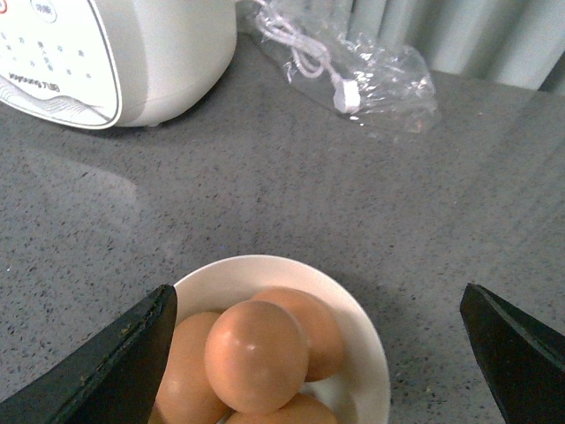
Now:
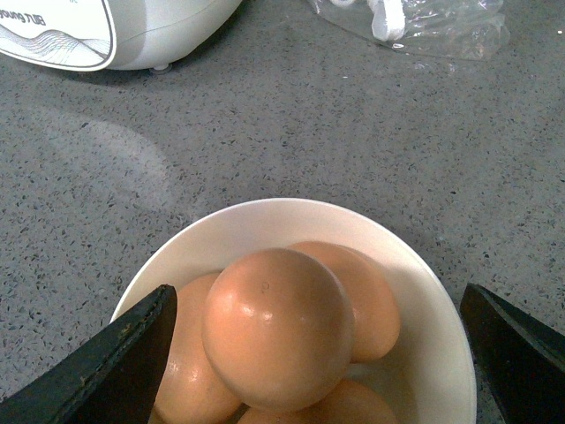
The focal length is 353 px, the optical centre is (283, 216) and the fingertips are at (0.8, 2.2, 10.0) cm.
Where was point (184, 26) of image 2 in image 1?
[179, 96]
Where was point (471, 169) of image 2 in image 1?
[406, 227]
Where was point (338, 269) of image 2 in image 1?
[298, 312]
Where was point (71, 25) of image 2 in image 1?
[83, 94]
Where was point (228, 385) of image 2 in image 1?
[220, 395]
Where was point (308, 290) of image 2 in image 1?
[278, 331]
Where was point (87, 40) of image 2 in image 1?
[96, 106]
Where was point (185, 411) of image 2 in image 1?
[183, 416]
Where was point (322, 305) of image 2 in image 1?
[287, 340]
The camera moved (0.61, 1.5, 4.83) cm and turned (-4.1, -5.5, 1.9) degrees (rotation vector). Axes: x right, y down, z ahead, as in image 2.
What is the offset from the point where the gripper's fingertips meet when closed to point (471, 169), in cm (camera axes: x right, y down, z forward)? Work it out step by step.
In image 1: (406, 227)
Lens distortion: small
Corrected for the turn = (406, 227) rotated by (4.1, 5.5, -1.9) degrees = (445, 197)
Disparity in y = 197 - 169 = 28 px
Pixels from centre = 197 - 216 = -19 px
Depth = (focal length × move down - pixels from centre × move ahead) / disparity = (353 × 1.5 - (-19) × 4.83) / 28 = (529.5 - (-91.77)) / 28 = 621.27 / 28 = 22.2 cm
Right of the camera ≈ 12.0 cm
Down from the camera ≈ -3.0 cm
Offset = (right, down, depth) - fingertips = (12.0, -3.0, 22.2) - (0.8, 2.2, 10.0) = (11.2, -5.2, 12.2) cm
If I closed now, would that point be between the fingertips? no
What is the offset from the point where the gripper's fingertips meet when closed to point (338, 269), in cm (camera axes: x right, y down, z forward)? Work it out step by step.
In image 1: (298, 312)
Lens distortion: small
Corrected for the turn = (298, 312) rotated by (4.1, 5.5, -1.9) degrees = (334, 285)
Disparity in y = 285 - 269 = 16 px
Pixels from centre = 285 - 216 = 69 px
Depth = (focal length × move down - pixels from centre × move ahead) / disparity = (353 × 1.5 - 69 × 4.83) / 16 = (529.5 - 333.27) / 16 = 196.23 / 16 = 12.3 cm
Right of the camera = (x - centre x) × depth / focal length = (338 - 283) × 12.3 / 353 = 1.9 cm
Down from the camera = (y - centre y) × depth / focal length = (269 - 216) × 12.3 / 353 = 1.8 cm
Offset = (right, down, depth) - fingertips = (1.9, 1.8, 12.3) - (0.8, 2.2, 10.0) = (1.1, -0.4, 2.3) cm
If I closed now, would that point be between the fingertips? no
